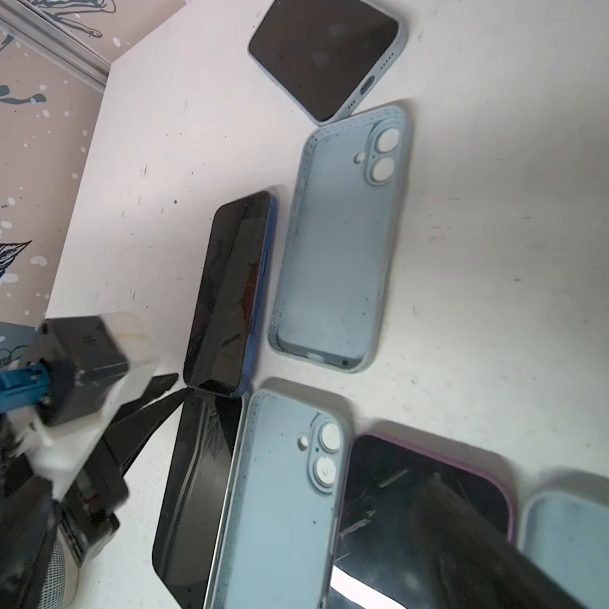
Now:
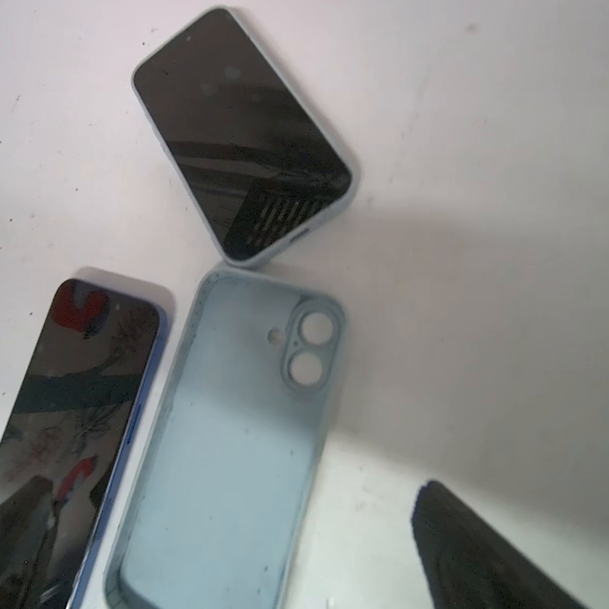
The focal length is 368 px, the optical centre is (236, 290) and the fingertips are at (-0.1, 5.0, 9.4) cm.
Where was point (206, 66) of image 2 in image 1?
[292, 13]
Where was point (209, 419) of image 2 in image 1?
[320, 228]
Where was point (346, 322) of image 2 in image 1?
[409, 125]
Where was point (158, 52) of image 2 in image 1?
[262, 22]
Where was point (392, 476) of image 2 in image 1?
[455, 211]
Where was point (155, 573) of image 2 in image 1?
[298, 328]
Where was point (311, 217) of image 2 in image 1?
[373, 66]
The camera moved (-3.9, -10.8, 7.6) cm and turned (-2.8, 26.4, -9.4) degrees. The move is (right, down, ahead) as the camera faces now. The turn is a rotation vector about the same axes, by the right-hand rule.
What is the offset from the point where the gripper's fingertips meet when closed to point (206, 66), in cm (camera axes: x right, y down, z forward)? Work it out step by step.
Same point in image 1: (292, 13)
Lens distortion: small, but non-square pixels can throw off triangulation
Depth by eye: about 21.6 cm
Right of the camera: about -1.8 cm
Down from the camera: about -12.3 cm
Offset = (right, down, depth) - fingertips = (-1.8, -12.3, 21.6) - (-0.1, 5.0, 9.4) = (-1.7, -17.3, 12.2) cm
Would the fingertips close on that exact spot? no
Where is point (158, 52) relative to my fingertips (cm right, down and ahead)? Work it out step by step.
Same point in image 1: (262, 22)
Lens distortion: small, but non-square pixels can throw off triangulation
Depth by eye: about 22.9 cm
Right of the camera: about -4.9 cm
Down from the camera: about -13.9 cm
Offset = (right, down, depth) - fingertips = (-4.9, -13.9, 22.9) - (-0.1, 5.0, 9.4) = (-4.8, -18.9, 13.5) cm
Would the fingertips close on that exact spot? no
